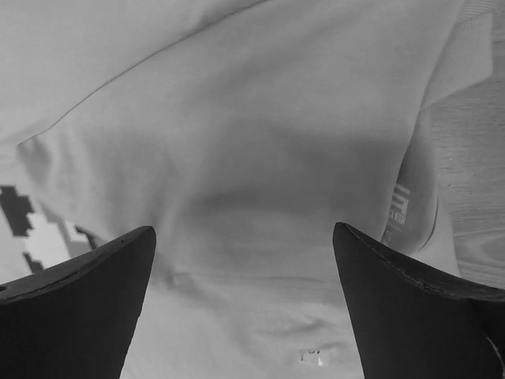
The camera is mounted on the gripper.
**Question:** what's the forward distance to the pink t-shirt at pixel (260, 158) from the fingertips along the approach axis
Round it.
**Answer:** Approx. 4 centimetres.

